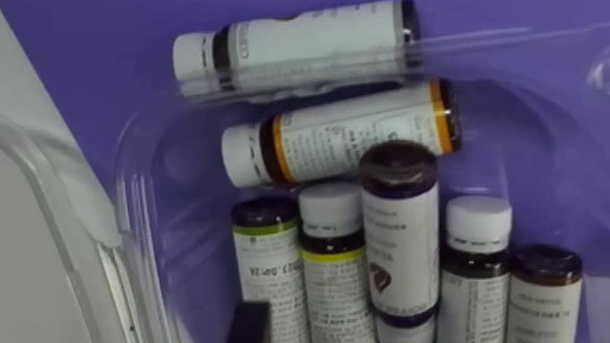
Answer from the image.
Please tell me the depth of the surface at 238,136 as seen from the camera. -> 10 inches.
How far is the surface at 488,238 from me, looking through this camera? -> 10 inches.
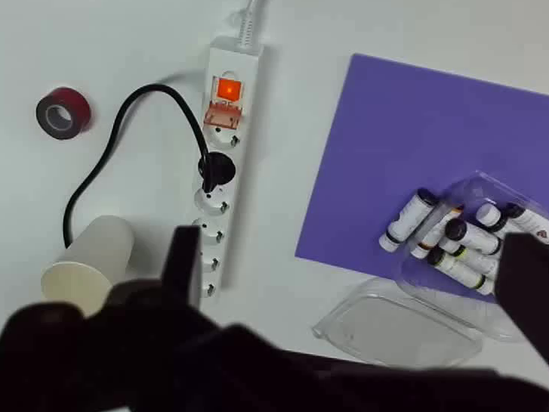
Please tell me the depth of the outermost bottle @ 408,220 as seen from the camera. -> 24 inches.
How far is the purple paper @ 442,122 from me, looking through this camera? -> 22 inches.
